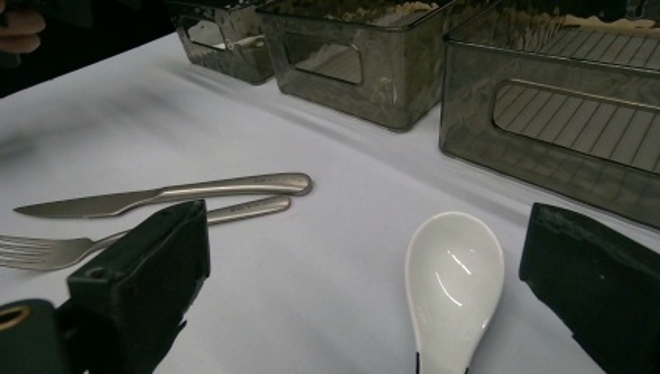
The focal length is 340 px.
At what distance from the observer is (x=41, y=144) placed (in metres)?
0.34

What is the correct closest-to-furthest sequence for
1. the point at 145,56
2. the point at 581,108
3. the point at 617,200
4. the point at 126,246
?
the point at 126,246
the point at 617,200
the point at 581,108
the point at 145,56

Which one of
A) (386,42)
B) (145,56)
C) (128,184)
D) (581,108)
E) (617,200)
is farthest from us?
(145,56)

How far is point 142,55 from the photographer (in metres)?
0.50

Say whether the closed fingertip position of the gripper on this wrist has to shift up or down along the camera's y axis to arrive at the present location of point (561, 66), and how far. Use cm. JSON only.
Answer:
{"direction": "up", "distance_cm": 6.1}

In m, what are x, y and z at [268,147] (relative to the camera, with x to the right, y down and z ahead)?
(-0.048, -0.031, 0.269)

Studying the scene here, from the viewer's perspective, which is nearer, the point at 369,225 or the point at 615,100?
the point at 615,100

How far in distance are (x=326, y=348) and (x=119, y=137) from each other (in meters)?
0.29

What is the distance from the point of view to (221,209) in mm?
218

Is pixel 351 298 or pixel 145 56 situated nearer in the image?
pixel 351 298

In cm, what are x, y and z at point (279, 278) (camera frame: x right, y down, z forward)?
(-2.6, 4.8, 17.9)

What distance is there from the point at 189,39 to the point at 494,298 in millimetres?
414

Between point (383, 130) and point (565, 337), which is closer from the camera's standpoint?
point (565, 337)

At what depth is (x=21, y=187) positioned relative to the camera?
285 mm

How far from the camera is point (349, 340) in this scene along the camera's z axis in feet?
0.49

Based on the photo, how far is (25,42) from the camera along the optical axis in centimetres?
27.9

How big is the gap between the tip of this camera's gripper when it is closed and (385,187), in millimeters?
106

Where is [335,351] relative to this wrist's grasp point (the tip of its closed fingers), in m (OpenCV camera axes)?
(-0.006, 0.065, 0.034)

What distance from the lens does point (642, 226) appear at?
0.542ft

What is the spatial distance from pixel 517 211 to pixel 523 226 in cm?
1.1

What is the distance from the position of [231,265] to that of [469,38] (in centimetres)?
19.1

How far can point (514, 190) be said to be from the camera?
0.20m

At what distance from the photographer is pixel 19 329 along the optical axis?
49 mm

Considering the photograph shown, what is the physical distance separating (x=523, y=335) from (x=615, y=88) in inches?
4.34

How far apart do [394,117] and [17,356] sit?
9.15 inches

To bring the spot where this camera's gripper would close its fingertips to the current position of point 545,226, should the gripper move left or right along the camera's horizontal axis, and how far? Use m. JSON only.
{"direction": "right", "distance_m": 0.042}

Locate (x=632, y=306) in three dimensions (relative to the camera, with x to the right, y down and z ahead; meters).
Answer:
(0.056, 0.022, 0.062)
